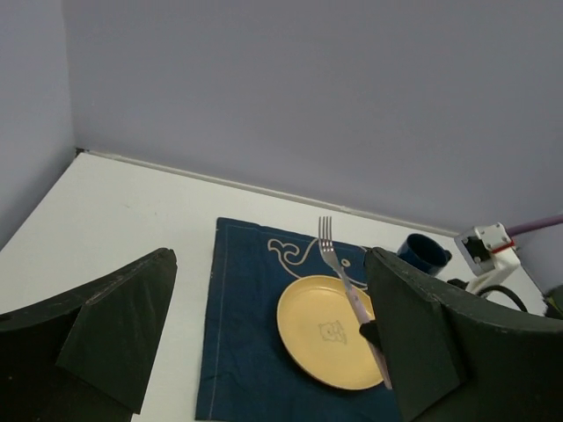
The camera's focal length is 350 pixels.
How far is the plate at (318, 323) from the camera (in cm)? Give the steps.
Physical size ~ 18.1 cm
Opposite edges: (299, 280), (345, 388)
Apparent size = sqrt((345 - 299)**2 + (388 - 280)**2) = 117 px
Depth = focal length * physical size / apparent size = 350 * 18.1 / 117 = 54.1 cm
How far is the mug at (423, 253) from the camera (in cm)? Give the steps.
Physical size ~ 8.6 cm
Opposite edges: (405, 241), (443, 267)
Apparent size = sqrt((443 - 405)**2 + (267 - 241)**2) = 46 px
Depth = focal length * physical size / apparent size = 350 * 8.6 / 46 = 65.4 cm
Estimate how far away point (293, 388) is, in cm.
46.1
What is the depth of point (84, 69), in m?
0.63
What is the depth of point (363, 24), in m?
0.60
